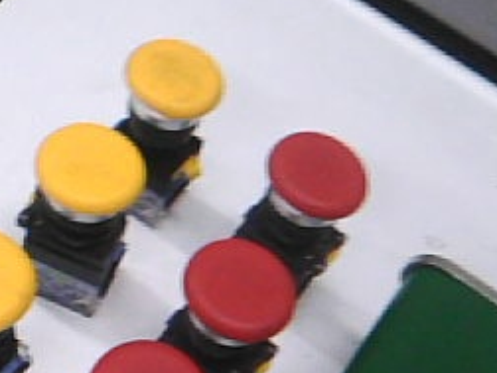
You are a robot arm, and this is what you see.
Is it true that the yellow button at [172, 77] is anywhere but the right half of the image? yes
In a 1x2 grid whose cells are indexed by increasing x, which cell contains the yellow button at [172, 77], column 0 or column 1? column 0
